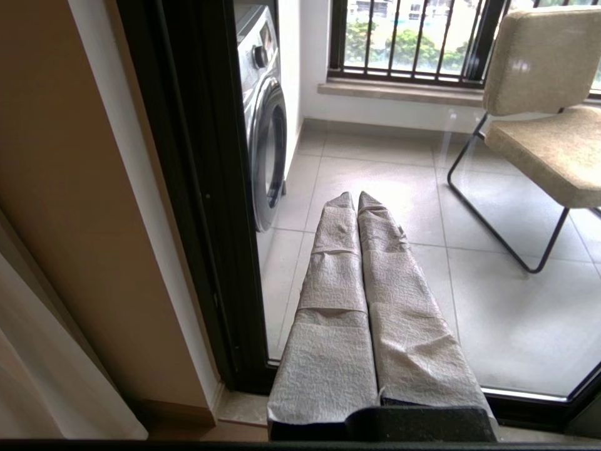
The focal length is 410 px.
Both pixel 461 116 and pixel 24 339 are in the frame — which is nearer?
pixel 24 339

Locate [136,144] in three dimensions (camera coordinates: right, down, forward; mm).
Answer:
(-223, -111, 579)

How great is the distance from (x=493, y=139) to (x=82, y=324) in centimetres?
155.6

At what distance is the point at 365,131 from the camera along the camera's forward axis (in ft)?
7.375

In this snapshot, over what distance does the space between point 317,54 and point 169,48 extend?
163.0cm

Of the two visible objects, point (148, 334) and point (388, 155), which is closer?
point (148, 334)

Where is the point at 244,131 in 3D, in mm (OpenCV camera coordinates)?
(-89, -154, 691)

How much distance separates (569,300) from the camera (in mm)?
1449

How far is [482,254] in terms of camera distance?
162.1 cm

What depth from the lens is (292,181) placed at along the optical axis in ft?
6.384

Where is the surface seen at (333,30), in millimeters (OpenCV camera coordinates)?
(178, -976, 2059)

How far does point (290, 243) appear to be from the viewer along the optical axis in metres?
1.661

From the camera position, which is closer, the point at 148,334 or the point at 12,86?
the point at 12,86

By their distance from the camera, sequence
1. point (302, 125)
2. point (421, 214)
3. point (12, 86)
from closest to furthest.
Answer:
point (12, 86) → point (421, 214) → point (302, 125)

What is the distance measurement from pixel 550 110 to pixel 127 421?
1924 millimetres

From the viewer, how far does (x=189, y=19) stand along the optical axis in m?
0.554

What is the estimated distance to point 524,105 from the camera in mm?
1650

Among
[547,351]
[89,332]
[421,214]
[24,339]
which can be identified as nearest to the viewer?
[24,339]

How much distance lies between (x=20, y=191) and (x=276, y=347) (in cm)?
89.2

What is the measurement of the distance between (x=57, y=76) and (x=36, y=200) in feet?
0.739

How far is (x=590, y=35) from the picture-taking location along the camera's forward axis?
1.548 meters

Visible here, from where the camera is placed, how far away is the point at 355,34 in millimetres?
2095

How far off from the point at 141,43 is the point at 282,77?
1071mm
